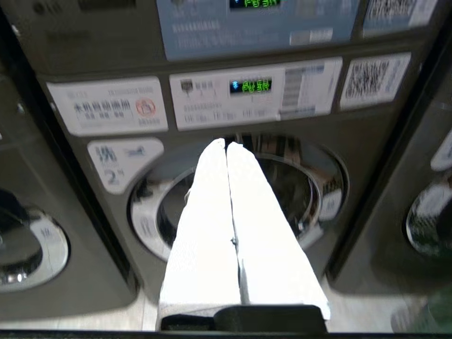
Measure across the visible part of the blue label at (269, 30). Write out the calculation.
Real span ≈ 28.0 cm
Edges: (161, 30), (351, 30)
Span in pixels = 351 - 161 = 190 px
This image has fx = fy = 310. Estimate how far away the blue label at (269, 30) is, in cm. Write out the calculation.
Distance from the camera = focal length × real span / span in pixels = 310 × 28.0 / 190 = 45.7 cm
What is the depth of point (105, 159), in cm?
62.2
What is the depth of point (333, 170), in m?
0.69
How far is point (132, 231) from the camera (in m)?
0.81
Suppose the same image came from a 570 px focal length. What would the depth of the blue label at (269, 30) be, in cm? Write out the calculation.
Distance from the camera = focal length × real span / span in pixels = 570 × 28.0 / 190 = 84.0 cm
